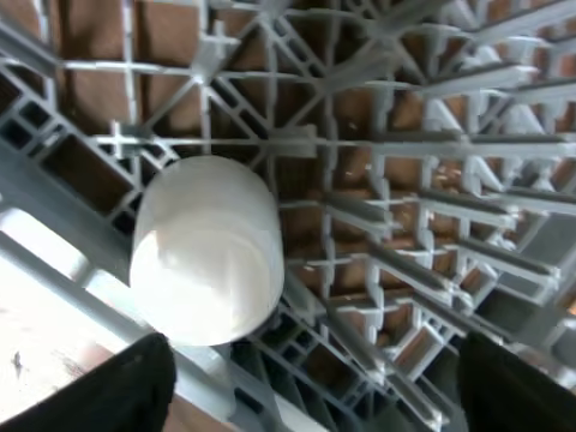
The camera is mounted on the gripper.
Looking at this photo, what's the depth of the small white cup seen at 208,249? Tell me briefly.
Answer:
From the lens, the small white cup seen at 208,249 is about 5.8 in away.
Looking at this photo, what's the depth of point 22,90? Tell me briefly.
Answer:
From the lens, point 22,90 is about 7.7 in away.
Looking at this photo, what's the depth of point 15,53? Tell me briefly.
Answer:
From the lens, point 15,53 is about 7.2 in away.
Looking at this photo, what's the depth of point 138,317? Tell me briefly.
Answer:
From the lens, point 138,317 is about 6.5 in away.
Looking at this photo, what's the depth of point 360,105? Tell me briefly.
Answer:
From the lens, point 360,105 is about 10.2 in away.
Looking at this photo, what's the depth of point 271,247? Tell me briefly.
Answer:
From the lens, point 271,247 is about 6.3 in away.
